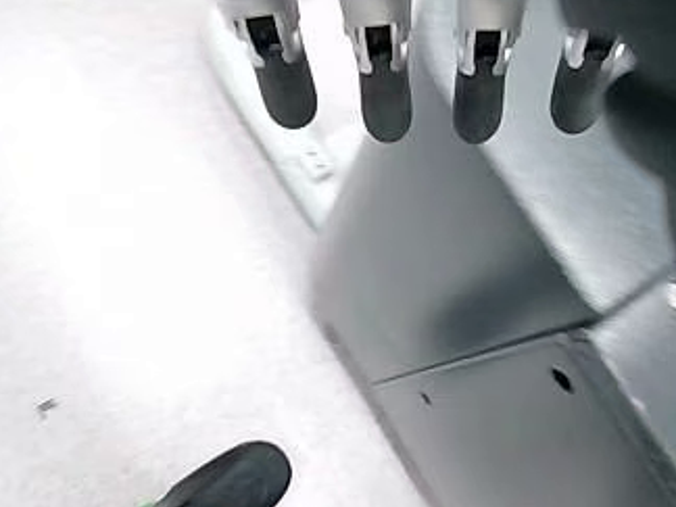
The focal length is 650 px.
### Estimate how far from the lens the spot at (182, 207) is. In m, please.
approx. 0.631 meters

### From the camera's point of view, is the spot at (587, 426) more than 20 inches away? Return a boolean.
false

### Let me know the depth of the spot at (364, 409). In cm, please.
approx. 60.8 centimeters

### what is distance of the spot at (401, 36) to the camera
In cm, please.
approx. 17.3 centimeters

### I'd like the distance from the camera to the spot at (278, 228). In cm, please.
approx. 63.8 centimeters

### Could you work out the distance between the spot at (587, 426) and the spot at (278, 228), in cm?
approx. 43.7 centimeters

